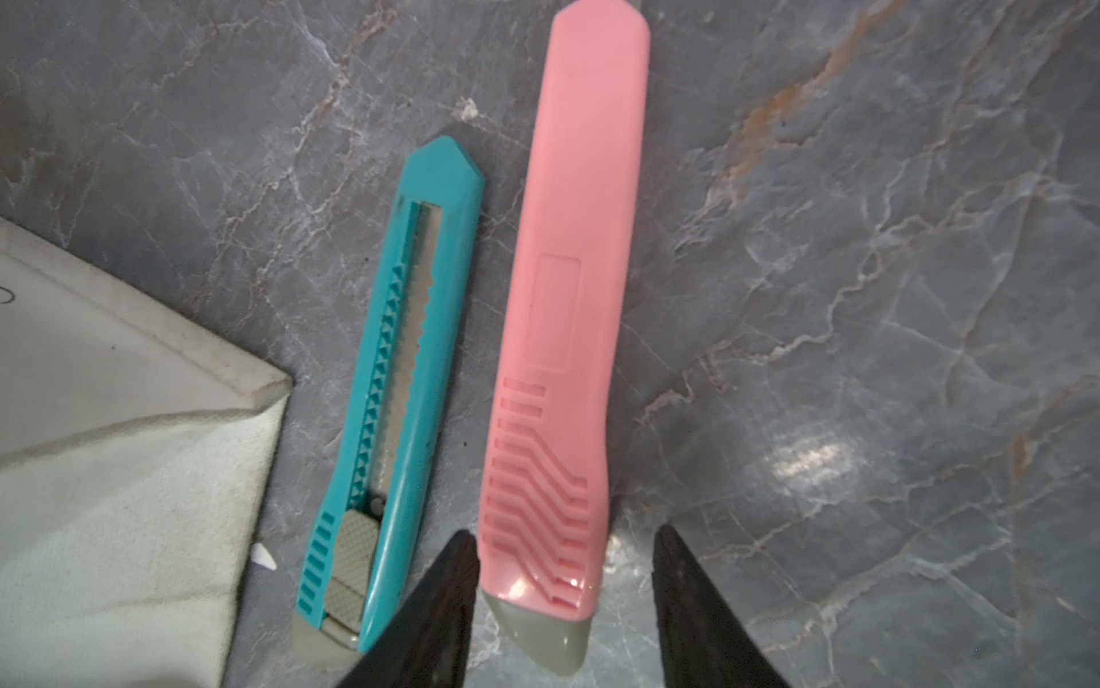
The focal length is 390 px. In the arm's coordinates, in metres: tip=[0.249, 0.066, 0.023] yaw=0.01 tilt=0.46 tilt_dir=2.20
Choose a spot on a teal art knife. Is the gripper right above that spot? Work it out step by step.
Teal art knife: pixel (404, 358)
Going straight down, the gripper lands at: (559, 556)
Error right in the picture ≈ -0.051 m
Error up in the picture ≈ 0.043 m
Picture right, in the arm's axes = (cos(yaw), sin(yaw)) = (cos(0.01), sin(0.01)) = (1.000, 0.010)
Picture up, in the arm's axes = (-sin(yaw), cos(yaw)) = (-0.010, 1.000)
Move = error right * picture right + error up * picture up = -0.051 * (1.000, 0.010) + 0.043 * (-0.010, 1.000) = (-0.051, 0.042) m
Target = tip + move = (0.249, 0.066) + (-0.051, 0.042) = (0.198, 0.108) m
Length of the move = sqrt((-0.051)^2 + 0.042^2) = 0.066 m
Lined up (within 0.02 m)? 0.066 >= 0.02, so no
